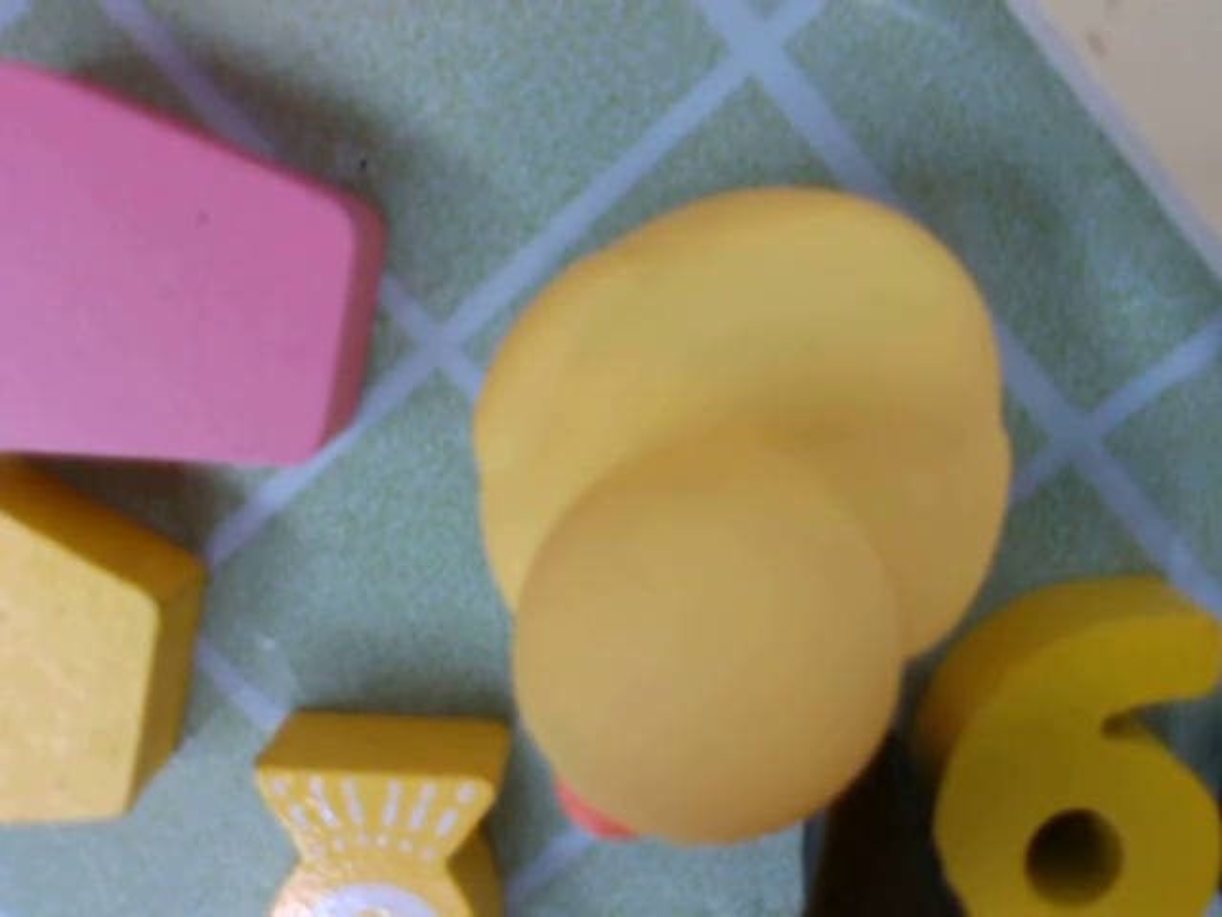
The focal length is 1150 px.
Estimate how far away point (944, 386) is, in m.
0.10
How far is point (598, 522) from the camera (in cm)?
8.5
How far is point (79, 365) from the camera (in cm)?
10.2
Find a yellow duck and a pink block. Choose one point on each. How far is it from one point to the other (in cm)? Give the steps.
Yellow duck: pixel (745, 449), depth ≈ 8.7 cm
Pink block: pixel (188, 285), depth ≈ 10.0 cm
Gap across the image ≈ 4.9 cm
Depth gap = 10.0 − 8.7 = 1.3 cm
Straight-line distance = √(gap across the image² + depth gap²) = √(4.9² + 1.3²) = 5.1 cm
